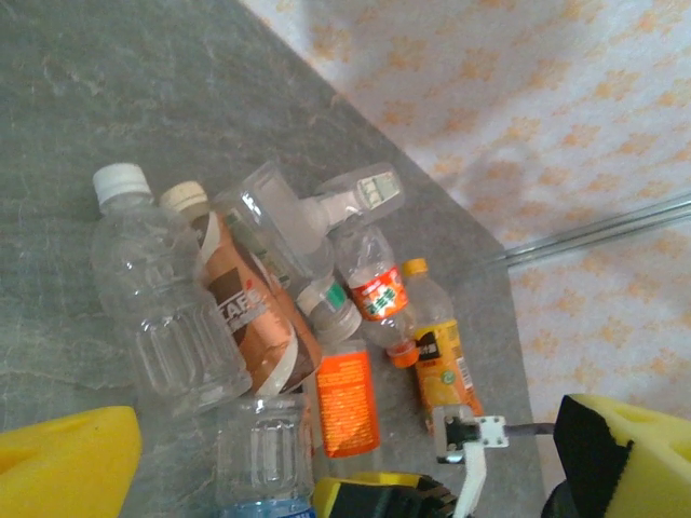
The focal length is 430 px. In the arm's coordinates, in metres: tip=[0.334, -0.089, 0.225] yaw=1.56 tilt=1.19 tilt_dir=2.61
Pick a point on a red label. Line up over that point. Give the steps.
Red label: at (380, 299)
Going straight down, the gripper lands at: (24, 453)
Gap right in the picture ≈ 0.248 m
Gap up in the picture ≈ 0.149 m
Picture right, in the arm's axes = (cos(yaw), sin(yaw)) = (cos(1.56), sin(1.56)) = (0.011, 1.000)
Picture up, in the arm's axes = (-sin(yaw), cos(yaw)) = (-1.000, 0.011)
Move = gap right × picture right + gap up × picture up = 0.248 × (0.011, 1.000) + 0.149 × (-1.000, 0.011) = (-0.146, 0.250) m
Goal = tip + move = (0.334, -0.089) + (-0.146, 0.250) = (0.188, 0.161) m
Length of the move = √((-0.146)² + 0.250²) = 0.290 m
Lined up already (within 0.02 m)? 0.290 ≥ 0.02, so no
